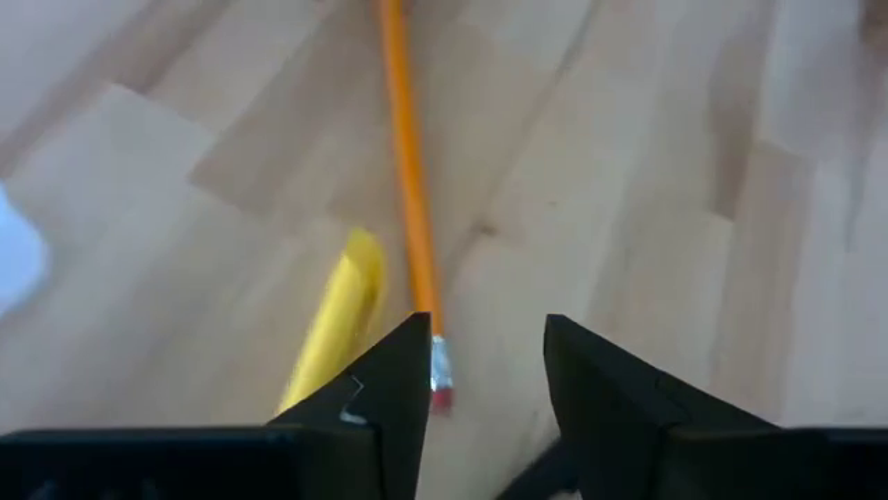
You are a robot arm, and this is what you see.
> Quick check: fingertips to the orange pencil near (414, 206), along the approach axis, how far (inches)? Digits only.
1.9
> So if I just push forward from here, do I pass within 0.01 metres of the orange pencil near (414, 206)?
No.
